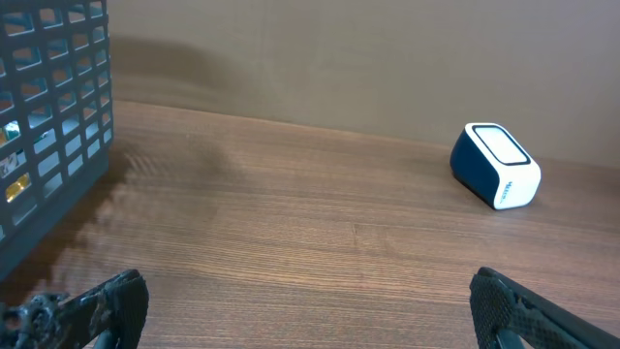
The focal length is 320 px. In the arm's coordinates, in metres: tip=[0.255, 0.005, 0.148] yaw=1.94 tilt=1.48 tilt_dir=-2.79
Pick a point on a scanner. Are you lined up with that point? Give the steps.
Scanner: at (494, 165)
Where the gripper would land if lowered vertically: below the picture
Error right in the picture ≈ 0.283 m
Error up in the picture ≈ 0.324 m
Picture right, in the arm's axes = (cos(yaw), sin(yaw)) = (cos(1.94), sin(1.94)) = (-0.361, 0.933)
Picture up, in the arm's axes = (-sin(yaw), cos(yaw)) = (-0.933, -0.361)
Move = error right × picture right + error up × picture up = 0.283 × (-0.361, 0.933) + 0.324 × (-0.933, -0.361) = (-0.404, 0.147) m
Target = tip + move = (0.255, 0.005) + (-0.404, 0.147) = (-0.149, 0.152) m
Length of the move = √((-0.404)² + 0.147²) = 0.430 m
Lined up (within 0.02 m)? 0.430 ≥ 0.02, so no
